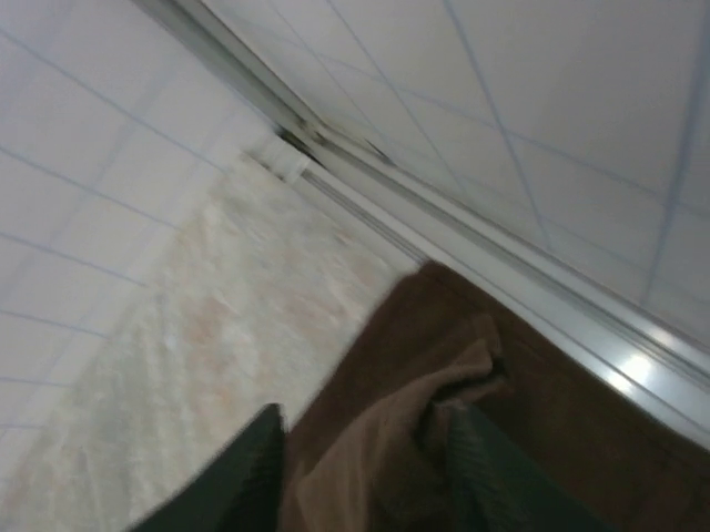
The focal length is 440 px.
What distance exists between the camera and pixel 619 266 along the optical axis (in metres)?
0.233

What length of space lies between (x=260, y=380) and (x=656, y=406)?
0.876 ft

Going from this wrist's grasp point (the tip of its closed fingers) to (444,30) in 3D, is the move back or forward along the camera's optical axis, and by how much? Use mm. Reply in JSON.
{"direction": "forward", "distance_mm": 43}

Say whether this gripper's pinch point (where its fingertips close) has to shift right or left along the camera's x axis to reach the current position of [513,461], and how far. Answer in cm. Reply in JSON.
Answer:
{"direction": "right", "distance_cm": 2.2}

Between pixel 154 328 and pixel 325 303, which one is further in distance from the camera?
pixel 154 328

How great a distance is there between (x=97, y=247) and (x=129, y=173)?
0.082 meters

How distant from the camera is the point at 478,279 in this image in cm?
30.2

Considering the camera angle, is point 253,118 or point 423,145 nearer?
point 423,145

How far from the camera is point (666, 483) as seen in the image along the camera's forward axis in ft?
0.669

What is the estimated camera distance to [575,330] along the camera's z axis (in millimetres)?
283

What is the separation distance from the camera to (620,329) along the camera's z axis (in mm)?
273

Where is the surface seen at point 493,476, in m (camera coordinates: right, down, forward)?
(0.021, 0.033, 0.067)

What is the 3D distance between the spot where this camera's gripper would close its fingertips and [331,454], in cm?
20.7

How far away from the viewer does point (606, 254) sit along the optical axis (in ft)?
0.748

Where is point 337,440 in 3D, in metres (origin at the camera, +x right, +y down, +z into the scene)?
(-0.015, 0.115, 0.288)

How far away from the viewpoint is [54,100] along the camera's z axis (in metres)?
0.337

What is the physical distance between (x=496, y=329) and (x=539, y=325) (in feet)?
0.103

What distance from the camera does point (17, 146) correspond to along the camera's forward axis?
0.337 metres

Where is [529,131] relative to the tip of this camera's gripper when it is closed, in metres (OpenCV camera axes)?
(0.061, -0.085, 0.066)

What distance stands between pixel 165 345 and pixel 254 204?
163mm

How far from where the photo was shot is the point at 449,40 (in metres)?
0.141

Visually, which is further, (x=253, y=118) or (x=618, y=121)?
(x=253, y=118)

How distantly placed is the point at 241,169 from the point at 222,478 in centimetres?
41.9

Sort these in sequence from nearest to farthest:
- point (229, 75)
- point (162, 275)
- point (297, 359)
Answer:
1. point (297, 359)
2. point (229, 75)
3. point (162, 275)

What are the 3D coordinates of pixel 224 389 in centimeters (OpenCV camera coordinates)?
(-11.4, 10.3, 36.7)

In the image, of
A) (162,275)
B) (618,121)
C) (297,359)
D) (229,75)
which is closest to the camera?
(618,121)
